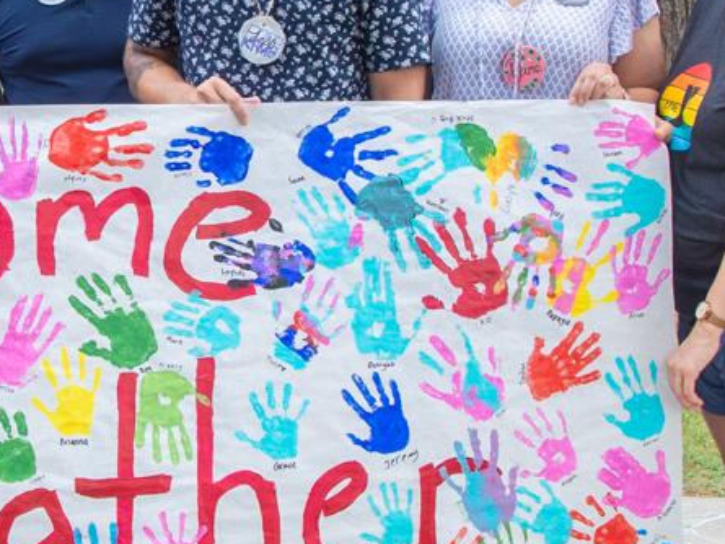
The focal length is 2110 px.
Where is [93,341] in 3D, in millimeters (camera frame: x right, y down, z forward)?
(-478, 126, 3788)

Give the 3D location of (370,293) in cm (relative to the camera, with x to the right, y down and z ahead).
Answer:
(1, 4, 387)

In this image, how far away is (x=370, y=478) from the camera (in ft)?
12.7

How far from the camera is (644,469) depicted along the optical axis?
3.99 m

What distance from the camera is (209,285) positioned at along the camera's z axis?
12.5ft

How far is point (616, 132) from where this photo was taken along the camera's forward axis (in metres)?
3.89

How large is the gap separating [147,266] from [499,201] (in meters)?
0.63

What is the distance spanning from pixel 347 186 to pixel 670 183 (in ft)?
1.85

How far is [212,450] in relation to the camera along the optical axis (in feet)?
12.6

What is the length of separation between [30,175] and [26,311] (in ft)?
0.81

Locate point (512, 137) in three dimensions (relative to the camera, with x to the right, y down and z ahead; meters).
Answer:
(0.26, -0.24, 3.88)

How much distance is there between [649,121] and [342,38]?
0.55m

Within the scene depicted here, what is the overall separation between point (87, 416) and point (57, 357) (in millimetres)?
118

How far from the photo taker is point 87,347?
3789 millimetres

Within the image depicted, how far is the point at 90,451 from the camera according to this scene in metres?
3.79

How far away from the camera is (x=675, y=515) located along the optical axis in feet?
13.2

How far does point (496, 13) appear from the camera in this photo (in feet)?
13.4
